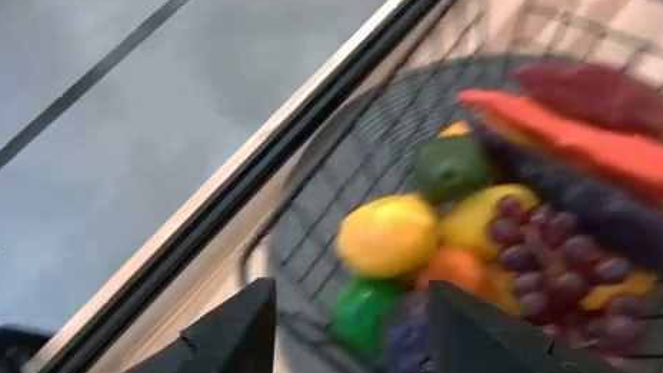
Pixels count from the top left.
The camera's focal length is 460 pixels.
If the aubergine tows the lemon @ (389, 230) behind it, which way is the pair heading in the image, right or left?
Right.
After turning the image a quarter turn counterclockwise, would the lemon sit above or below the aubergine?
Below.
